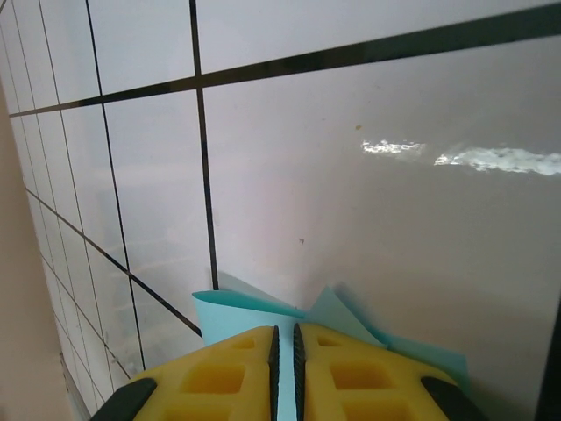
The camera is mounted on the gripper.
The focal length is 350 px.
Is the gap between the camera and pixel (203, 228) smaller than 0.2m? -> Yes
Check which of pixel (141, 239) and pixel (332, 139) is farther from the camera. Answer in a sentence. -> As for pixel (141, 239) and pixel (332, 139), the farther away is pixel (141, 239).
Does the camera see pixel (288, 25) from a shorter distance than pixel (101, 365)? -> Yes
